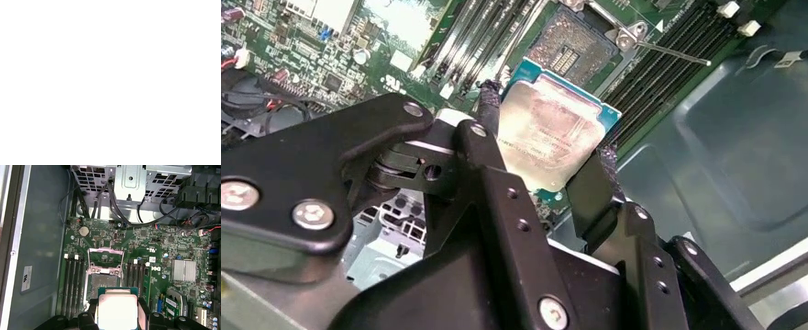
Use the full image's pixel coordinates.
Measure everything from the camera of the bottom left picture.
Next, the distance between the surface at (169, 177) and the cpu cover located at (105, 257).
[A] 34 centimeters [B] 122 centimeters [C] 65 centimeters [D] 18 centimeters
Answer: [D] 18 centimeters
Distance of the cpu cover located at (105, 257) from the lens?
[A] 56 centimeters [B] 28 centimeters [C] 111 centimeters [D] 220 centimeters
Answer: [B] 28 centimeters
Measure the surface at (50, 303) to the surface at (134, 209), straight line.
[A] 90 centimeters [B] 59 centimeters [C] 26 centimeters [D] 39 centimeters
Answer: [C] 26 centimeters
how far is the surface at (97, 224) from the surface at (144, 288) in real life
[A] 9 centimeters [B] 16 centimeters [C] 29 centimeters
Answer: [B] 16 centimeters
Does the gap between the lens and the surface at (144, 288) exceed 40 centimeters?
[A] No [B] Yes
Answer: [A] No
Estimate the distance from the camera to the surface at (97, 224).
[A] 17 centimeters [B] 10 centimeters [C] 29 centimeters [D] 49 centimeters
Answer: [C] 29 centimeters
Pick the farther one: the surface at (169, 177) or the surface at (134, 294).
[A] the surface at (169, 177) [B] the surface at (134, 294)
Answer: [A] the surface at (169, 177)
